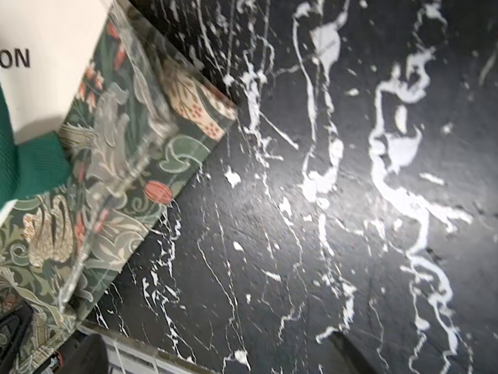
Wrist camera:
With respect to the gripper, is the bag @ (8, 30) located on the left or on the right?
Left
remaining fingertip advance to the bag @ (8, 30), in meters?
Approximately 0.197 m
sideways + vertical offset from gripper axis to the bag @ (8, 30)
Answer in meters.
Left by 0.155 m; up by 0.052 m
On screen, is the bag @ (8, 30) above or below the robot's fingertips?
Above
